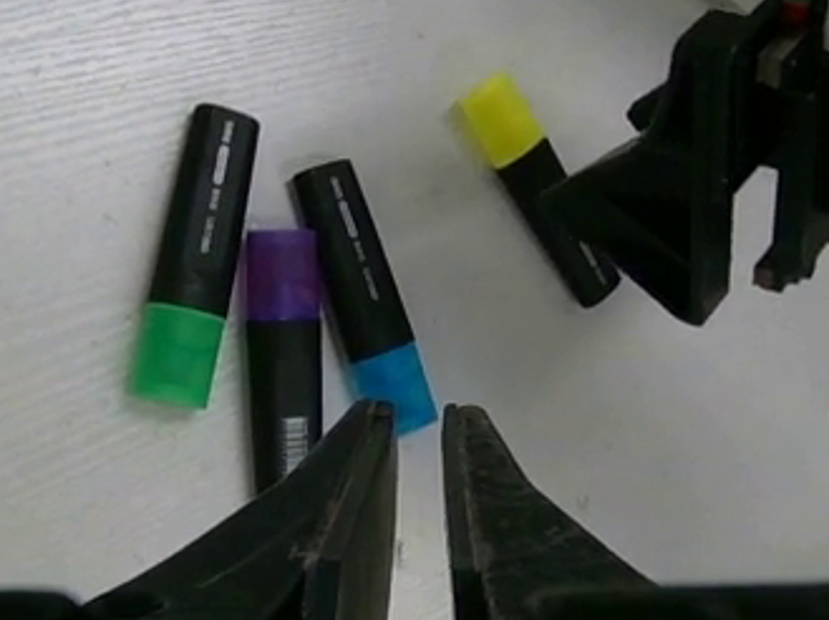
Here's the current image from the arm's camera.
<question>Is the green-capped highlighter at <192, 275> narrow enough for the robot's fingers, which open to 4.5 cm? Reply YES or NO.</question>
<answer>YES</answer>
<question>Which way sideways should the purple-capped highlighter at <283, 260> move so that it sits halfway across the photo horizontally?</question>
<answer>Right</answer>
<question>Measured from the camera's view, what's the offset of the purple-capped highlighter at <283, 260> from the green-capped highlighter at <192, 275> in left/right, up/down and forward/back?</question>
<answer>Right by 2.7 cm, up by 0.6 cm, forward by 1.6 cm</answer>
